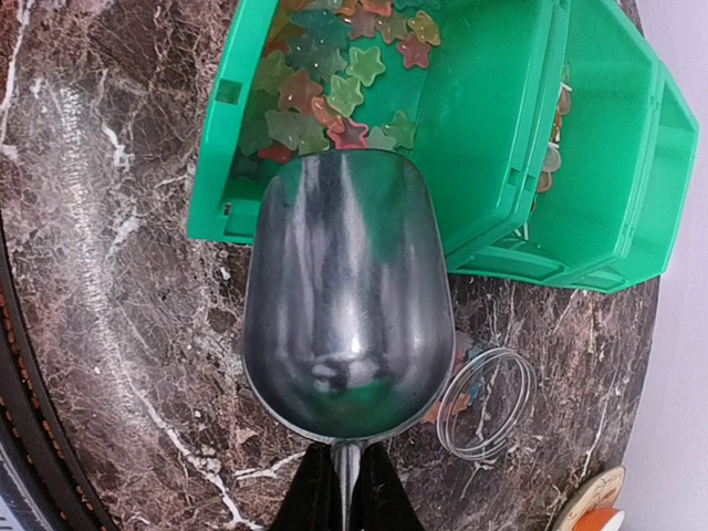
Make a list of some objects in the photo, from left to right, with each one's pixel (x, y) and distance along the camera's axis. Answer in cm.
- star-shaped gummy candy: [272, 70]; 15.5 cm
- star-shaped gummy candy: [287, 128]; 16.7 cm
- star-shaped gummy candy: [297, 92]; 16.3 cm
- star-shaped gummy candy: [312, 141]; 17.3 cm
- star-shaped gummy candy: [323, 114]; 17.2 cm
- star-shaped gummy candy: [326, 29]; 15.9 cm
- star-shaped gummy candy: [345, 94]; 17.4 cm
- star-shaped gummy candy: [353, 137]; 18.3 cm
- star-shaped gummy candy: [363, 22]; 16.5 cm
- star-shaped gummy candy: [367, 65]; 17.4 cm
- star-shaped gummy candy: [376, 139]; 18.9 cm
- star-shaped gummy candy: [393, 28]; 17.3 cm
- star-shaped gummy candy: [401, 128]; 19.4 cm
- star-shaped gummy candy: [415, 52]; 18.2 cm
- star-shaped gummy candy: [423, 25]; 17.8 cm
- green plastic bin: [485, 102]; 15.1 cm
- green plastic bin: [589, 220]; 21.5 cm

